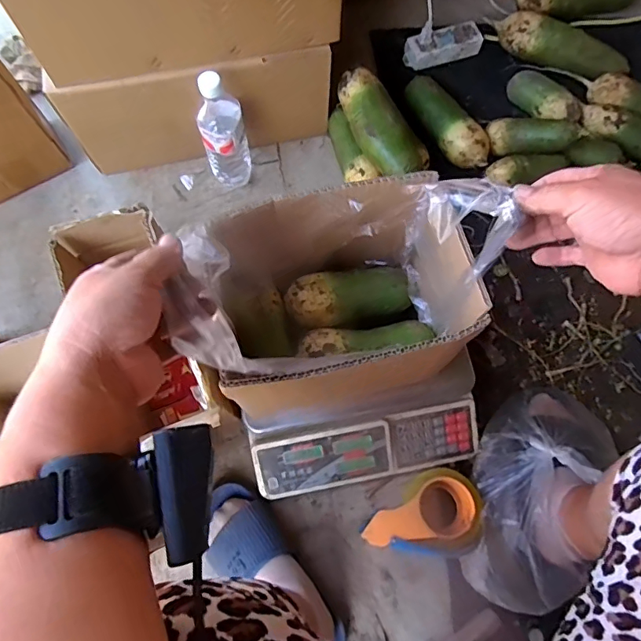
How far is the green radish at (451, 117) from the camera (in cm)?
83.1
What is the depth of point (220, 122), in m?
0.72
